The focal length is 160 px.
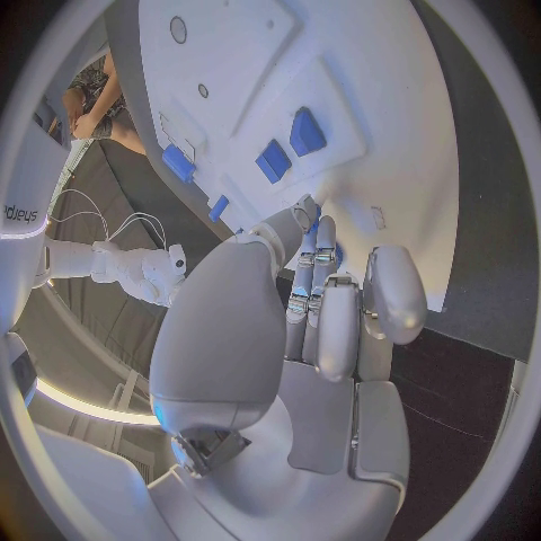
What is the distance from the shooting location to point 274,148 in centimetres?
10.1

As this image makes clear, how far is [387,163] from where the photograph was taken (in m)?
0.07

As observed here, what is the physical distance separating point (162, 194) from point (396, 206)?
1.11m

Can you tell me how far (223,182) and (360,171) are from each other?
181mm

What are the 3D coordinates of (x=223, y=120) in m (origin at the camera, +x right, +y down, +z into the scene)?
(-0.045, -0.110, 0.109)

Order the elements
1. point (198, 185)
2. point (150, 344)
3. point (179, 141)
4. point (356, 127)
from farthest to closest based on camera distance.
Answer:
point (150, 344)
point (198, 185)
point (179, 141)
point (356, 127)

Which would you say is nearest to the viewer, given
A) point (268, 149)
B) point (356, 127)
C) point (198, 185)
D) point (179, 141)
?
point (356, 127)

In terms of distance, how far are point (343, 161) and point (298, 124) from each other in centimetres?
3.4

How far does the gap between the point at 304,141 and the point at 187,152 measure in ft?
0.58

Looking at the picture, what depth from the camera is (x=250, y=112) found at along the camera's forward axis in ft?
0.31

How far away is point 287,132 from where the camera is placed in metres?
0.09

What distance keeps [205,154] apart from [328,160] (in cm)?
17.9

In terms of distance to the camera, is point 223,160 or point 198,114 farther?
point 223,160

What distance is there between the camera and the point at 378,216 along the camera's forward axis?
3.94 inches

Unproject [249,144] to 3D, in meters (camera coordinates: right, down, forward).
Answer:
(-0.022, -0.094, 0.123)

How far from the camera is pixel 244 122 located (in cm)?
10.5

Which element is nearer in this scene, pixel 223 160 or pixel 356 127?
pixel 356 127

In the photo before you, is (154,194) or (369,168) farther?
(154,194)

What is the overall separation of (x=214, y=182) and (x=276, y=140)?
17.5 cm

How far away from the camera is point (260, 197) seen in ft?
0.61

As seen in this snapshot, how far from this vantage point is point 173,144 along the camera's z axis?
198mm

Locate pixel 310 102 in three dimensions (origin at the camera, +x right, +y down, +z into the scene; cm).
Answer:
(2.1, -7.8, 6.6)

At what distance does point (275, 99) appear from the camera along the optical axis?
76mm
